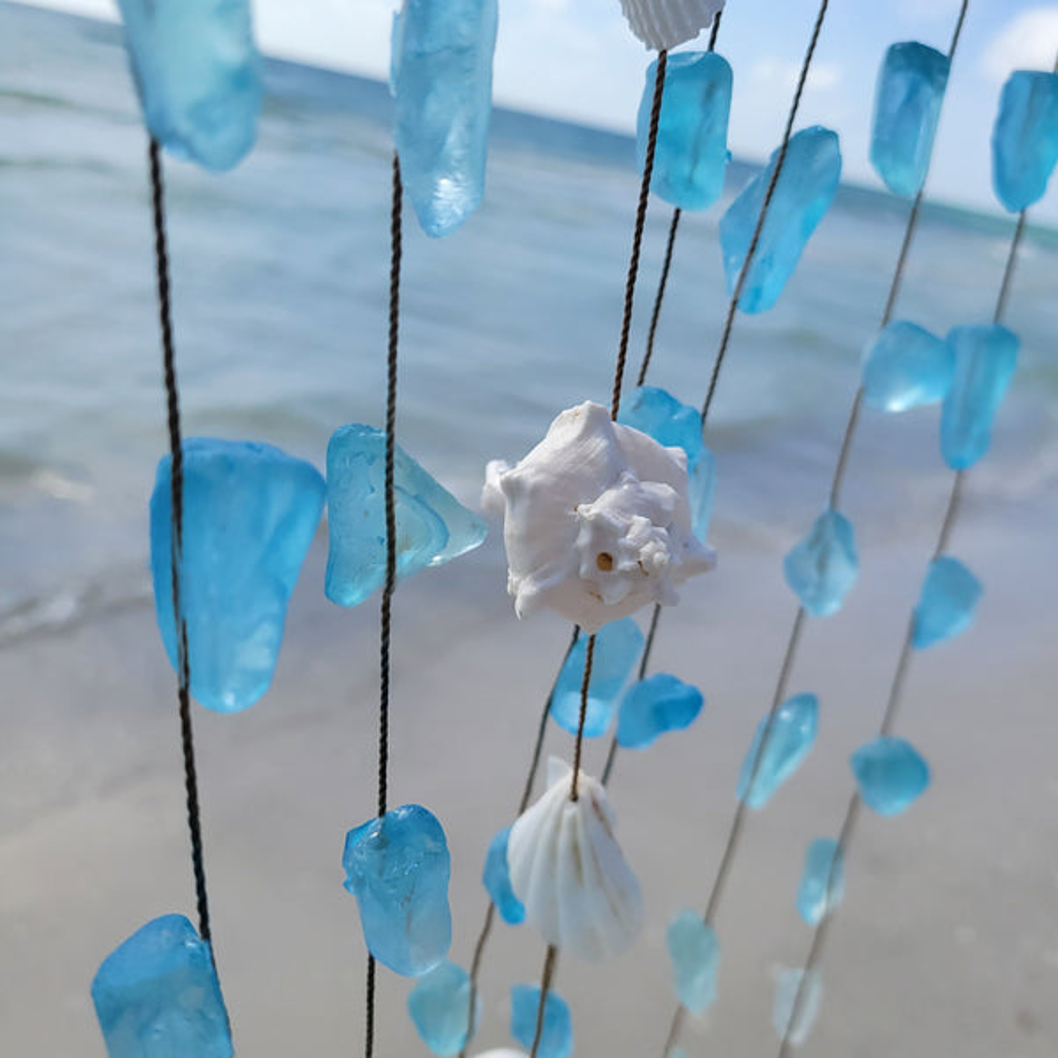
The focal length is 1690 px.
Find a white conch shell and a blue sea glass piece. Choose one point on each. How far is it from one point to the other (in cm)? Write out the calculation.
White conch shell: at (595, 521), depth ~ 25.6 cm
Blue sea glass piece: at (231, 561), depth ~ 24.8 cm
Difference across the image ~ 5.4 cm
Depth difference = 25.6 - 24.8 = 0.8 cm
Total distance = sqrt(difference across the image**2 + depth difference**2) = sqrt(5.4**2 + 0.8**2) = 5.5 cm
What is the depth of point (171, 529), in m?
0.24
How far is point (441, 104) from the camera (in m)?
0.25
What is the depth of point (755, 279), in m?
0.34
